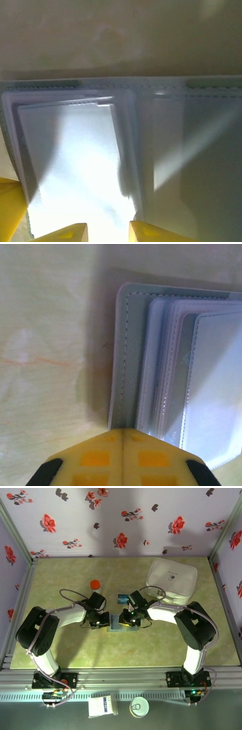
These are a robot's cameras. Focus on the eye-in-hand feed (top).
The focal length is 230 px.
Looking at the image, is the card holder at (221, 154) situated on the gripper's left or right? Right
